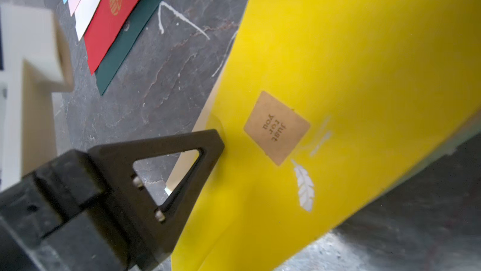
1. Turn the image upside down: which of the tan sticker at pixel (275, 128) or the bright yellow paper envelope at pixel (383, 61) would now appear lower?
the bright yellow paper envelope
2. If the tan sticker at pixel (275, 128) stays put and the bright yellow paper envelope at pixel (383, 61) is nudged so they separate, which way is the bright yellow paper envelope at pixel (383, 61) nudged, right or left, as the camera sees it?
right
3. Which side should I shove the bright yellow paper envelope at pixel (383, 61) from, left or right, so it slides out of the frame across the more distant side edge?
right
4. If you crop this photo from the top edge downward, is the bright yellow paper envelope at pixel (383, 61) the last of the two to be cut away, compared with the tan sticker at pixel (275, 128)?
no
